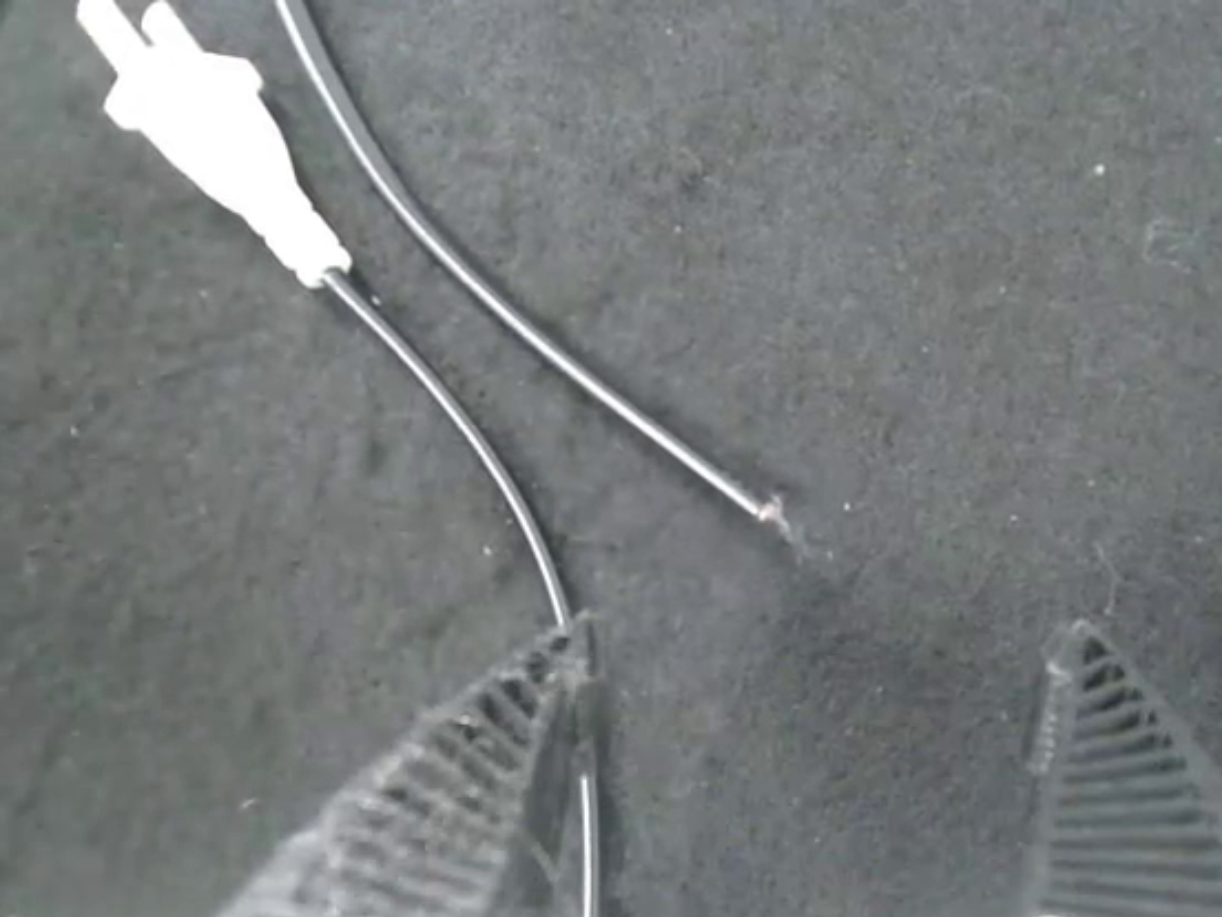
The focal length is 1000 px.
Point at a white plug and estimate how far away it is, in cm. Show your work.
Position in the image: (189, 98)
Edges: (182, 171), (260, 80)
Apparent size = sqrt((260 - 182)^2 + (171 - 80)^2) = 120 px
Physical size: about 2.0 cm
Distance = focal length * physical size / apparent size = 1000 * 2.0 / 120 = 16.7 cm
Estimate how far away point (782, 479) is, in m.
0.164
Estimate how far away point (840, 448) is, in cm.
16.4
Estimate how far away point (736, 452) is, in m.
0.164
